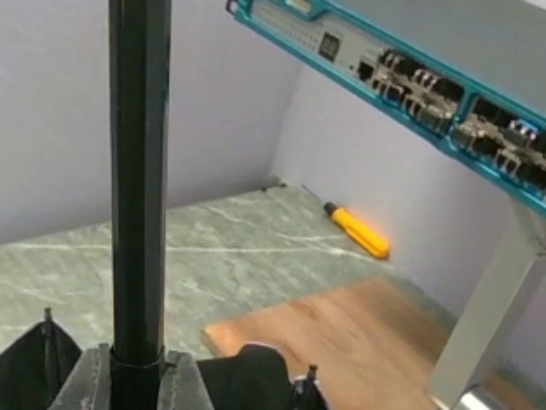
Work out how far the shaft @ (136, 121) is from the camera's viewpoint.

Measured from the camera, the shaft @ (136, 121) is 10.0 cm away.

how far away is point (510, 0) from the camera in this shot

Point (510, 0) appears at a camera distance of 69.7 cm.

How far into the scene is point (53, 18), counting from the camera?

Point (53, 18) lies at roughly 71.0 cm from the camera.

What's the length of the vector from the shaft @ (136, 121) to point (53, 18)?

The shaft @ (136, 121) and point (53, 18) sit about 65.9 cm from each other.

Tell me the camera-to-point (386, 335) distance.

Point (386, 335) appears at a camera distance of 73.2 cm.

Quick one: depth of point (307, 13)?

The distance between the lens and point (307, 13) is 50.9 cm.

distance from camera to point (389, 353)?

Point (389, 353) is at a depth of 70.9 cm.

